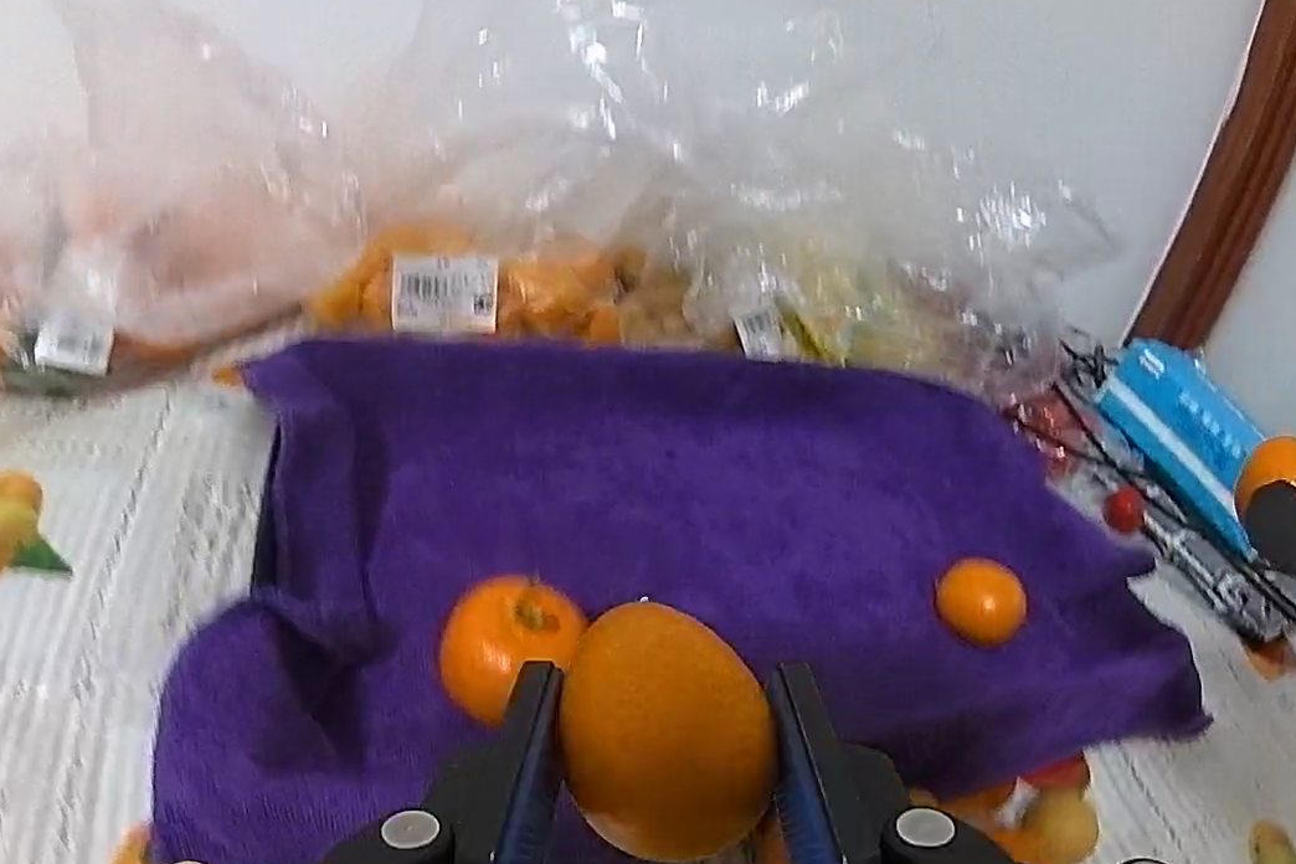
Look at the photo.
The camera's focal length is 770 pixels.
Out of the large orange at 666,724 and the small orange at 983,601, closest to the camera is the large orange.
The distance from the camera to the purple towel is 33 centimetres.
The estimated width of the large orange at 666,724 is 3 centimetres.
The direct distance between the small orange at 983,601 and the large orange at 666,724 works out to 21 centimetres.
